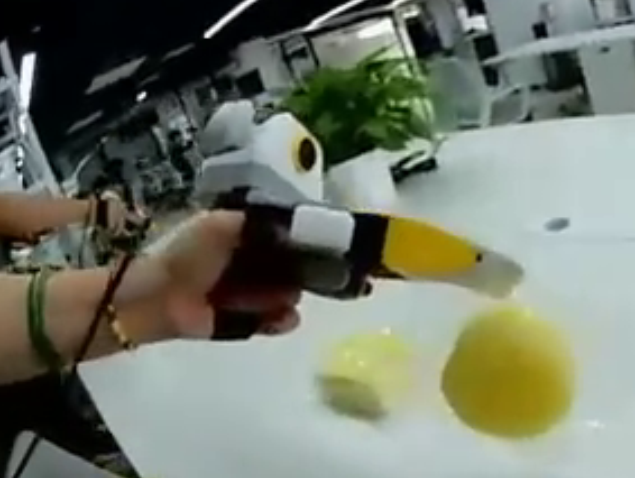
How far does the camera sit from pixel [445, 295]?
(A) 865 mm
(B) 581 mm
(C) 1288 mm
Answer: B
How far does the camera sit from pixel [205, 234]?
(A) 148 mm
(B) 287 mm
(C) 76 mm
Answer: B
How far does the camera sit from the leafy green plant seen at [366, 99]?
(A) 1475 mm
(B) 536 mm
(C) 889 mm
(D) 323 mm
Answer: C
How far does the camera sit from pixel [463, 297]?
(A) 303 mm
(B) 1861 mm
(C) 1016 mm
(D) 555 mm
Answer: D
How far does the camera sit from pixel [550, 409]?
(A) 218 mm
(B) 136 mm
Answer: A
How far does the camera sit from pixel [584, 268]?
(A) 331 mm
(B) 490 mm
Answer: B
